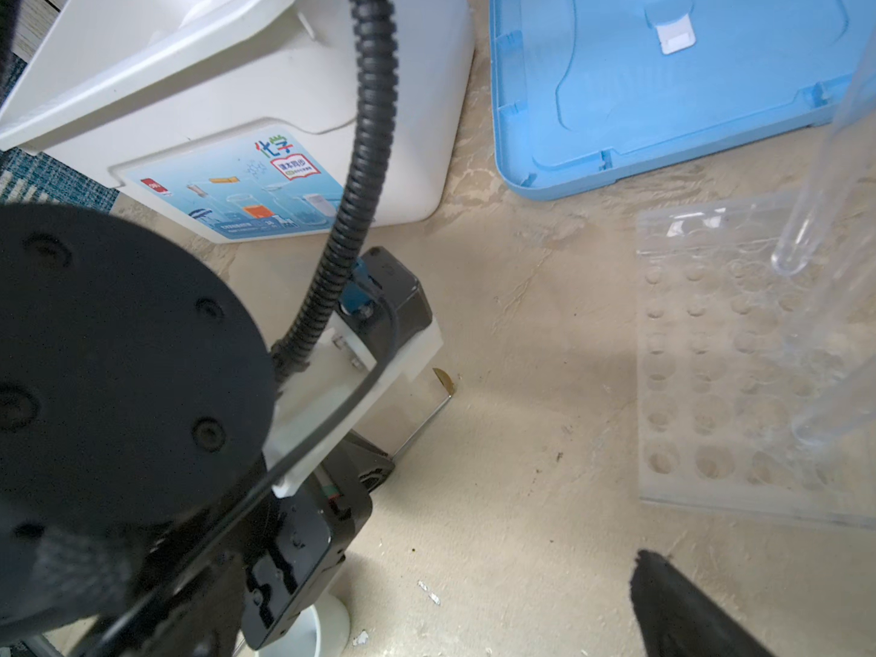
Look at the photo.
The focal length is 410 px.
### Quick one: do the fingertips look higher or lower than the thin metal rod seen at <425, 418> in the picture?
Lower

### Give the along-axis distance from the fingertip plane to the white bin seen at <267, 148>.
22.3 cm

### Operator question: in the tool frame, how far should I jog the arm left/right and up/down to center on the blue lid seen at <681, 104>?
Right by 15.3 cm, up by 10.0 cm

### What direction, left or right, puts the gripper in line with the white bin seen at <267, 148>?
Left

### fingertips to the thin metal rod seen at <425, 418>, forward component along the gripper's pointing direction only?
15.6 cm

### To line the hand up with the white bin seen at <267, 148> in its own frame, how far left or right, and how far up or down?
Left by 10.5 cm, up by 7.7 cm

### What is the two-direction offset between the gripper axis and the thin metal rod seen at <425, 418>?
Left by 0.6 cm, down by 6.9 cm

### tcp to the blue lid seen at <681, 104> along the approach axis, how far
22.4 cm

